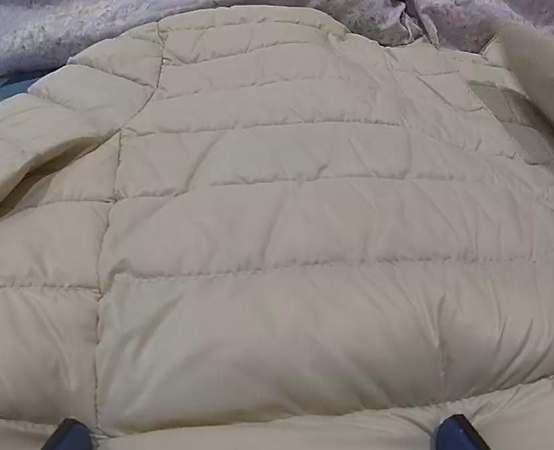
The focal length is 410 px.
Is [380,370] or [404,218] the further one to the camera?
[404,218]

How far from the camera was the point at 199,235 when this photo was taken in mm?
133

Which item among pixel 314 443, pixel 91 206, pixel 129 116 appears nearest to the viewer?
pixel 314 443

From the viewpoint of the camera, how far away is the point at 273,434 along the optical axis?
0.087 meters

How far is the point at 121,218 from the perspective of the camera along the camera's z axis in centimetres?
14.2

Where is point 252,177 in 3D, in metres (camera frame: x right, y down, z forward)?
(-0.009, -0.018, 0.158)

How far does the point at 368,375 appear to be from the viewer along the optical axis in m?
0.094

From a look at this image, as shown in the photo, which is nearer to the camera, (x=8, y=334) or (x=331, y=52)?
(x=8, y=334)

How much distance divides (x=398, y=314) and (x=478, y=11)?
36.9 cm

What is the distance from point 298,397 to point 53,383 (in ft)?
0.214

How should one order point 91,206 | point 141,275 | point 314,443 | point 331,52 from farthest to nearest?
point 331,52 > point 91,206 > point 141,275 > point 314,443

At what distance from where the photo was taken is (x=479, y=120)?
226mm

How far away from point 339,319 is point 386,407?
26 mm

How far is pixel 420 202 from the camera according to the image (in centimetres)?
14.4

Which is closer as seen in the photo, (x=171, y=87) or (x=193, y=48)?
(x=171, y=87)

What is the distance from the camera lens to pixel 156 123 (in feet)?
0.643

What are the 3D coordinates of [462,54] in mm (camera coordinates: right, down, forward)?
(152, -149, 304)

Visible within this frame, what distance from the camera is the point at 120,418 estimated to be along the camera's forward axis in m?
0.090

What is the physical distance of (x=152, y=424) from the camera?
0.089 metres

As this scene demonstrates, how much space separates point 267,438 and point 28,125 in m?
0.202

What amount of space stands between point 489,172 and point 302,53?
134mm

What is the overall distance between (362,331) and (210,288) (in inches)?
1.72

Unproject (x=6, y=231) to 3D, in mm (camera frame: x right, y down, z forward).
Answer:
(-102, -2, 134)
